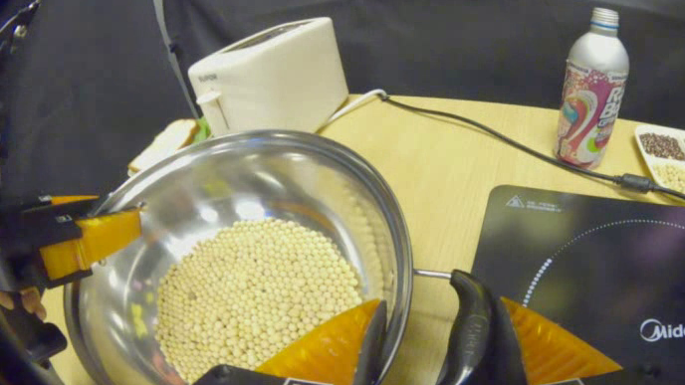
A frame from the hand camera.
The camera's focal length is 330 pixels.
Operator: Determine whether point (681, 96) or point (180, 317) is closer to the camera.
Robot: point (180, 317)
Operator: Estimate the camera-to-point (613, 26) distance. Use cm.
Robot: 17.8
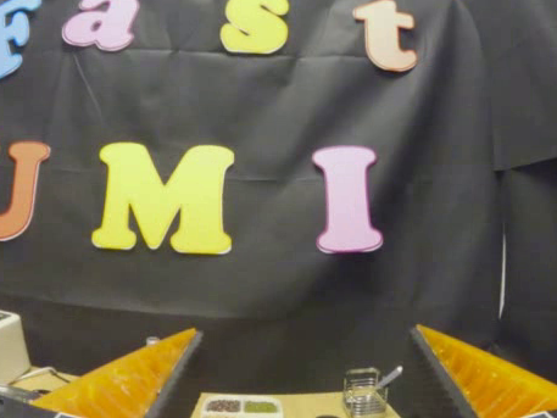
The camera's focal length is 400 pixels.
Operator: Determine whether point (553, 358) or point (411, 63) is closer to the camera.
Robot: point (553, 358)
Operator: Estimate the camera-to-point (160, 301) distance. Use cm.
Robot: 94.2
